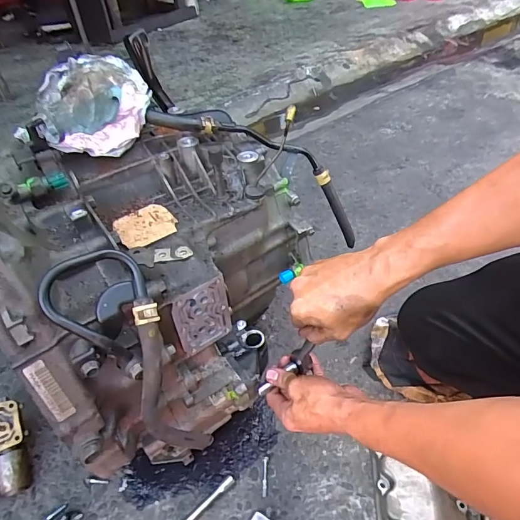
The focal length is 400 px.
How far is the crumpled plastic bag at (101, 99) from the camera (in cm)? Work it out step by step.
Opposite edges: (37, 104), (150, 104)
Actual size ≈ 13.9 cm
Size in the image = 150 - 37 = 113 px
Distance from the camera = focal length * actual size / size in the image = 400 * 13.9 / 113 = 49.2 cm
